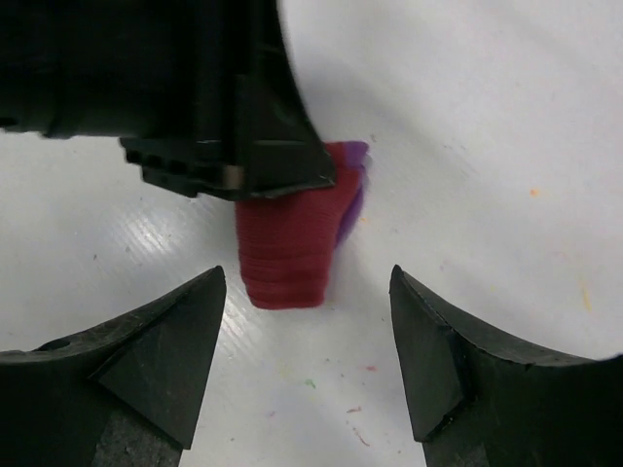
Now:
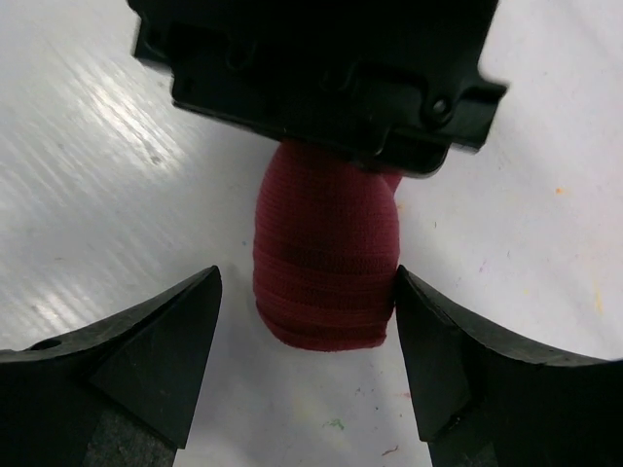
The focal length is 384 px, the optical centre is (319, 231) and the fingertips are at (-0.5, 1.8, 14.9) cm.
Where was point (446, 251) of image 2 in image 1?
[405, 253]
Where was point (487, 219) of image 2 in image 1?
[448, 223]
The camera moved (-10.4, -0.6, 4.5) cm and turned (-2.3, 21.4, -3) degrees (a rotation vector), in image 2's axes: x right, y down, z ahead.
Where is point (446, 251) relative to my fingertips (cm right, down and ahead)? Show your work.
Same point in image 1: (405, 253)
Lens distortion: small
With the camera's turn undone = (405, 253) rotated by (2.3, -21.4, 3) degrees = (259, 238)
Shift in x = 259 − 446 = -187 px
Pixels from centre = 259 − 319 = -60 px
Depth = (focal length × move right − pixels from centre × move ahead) ÷ shift = (384 × (-10.4) − (-60) × 4.5) ÷ (-187) = (-3993.6 − (-270)) ÷ (-187) = -3723.6 ÷ (-187) = 19.9 cm
Right of the camera = (x − centre x) × depth ÷ focal length = (446 − 319) × 19.9 ÷ 384 = 6.6 cm
Down from the camera = (y − centre y) × depth ÷ focal length = (251 − 231) × 19.9 ÷ 384 = 1.0 cm
Offset = (right, down, depth) − fingertips = (6.6, 1.0, 19.9) − (-0.5, 1.8, 14.9) = (7.1, -0.8, 5.0) cm
Between the fingers? no
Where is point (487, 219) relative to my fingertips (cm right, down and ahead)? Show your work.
Same point in image 1: (448, 223)
Lens distortion: small
With the camera's turn undone = (448, 223) rotated by (2.3, -21.4, 3) degrees = (301, 211)
Shift in x = 301 − 487 = -186 px
Pixels from centre = 301 − 319 = -18 px
Depth = (focal length × move right − pixels from centre × move ahead) ÷ shift = (384 × (-10.4) − (-18) × 4.5) ÷ (-186) = (-3993.6 − (-81)) ÷ (-186) = -3912.6 ÷ (-186) = 21.0 cm
Right of the camera = (x − centre x) × depth ÷ focal length = (487 − 319) × 21.0 ÷ 384 = 9.2 cm
Down from the camera = (y − centre y) × depth ÷ focal length = (219 − 231) × 21.0 ÷ 384 = -0.7 cm
Offset = (right, down, depth) − fingertips = (9.2, -0.7, 21.0) − (-0.5, 1.8, 14.9) = (9.7, -2.5, 6.1) cm
Between the fingers? no
